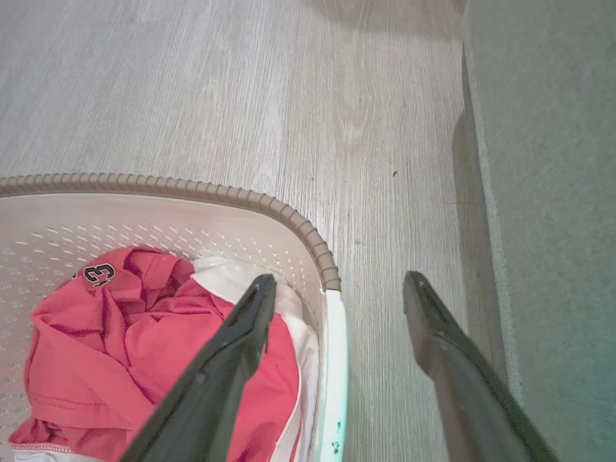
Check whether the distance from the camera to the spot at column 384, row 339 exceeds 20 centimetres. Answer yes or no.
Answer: Yes
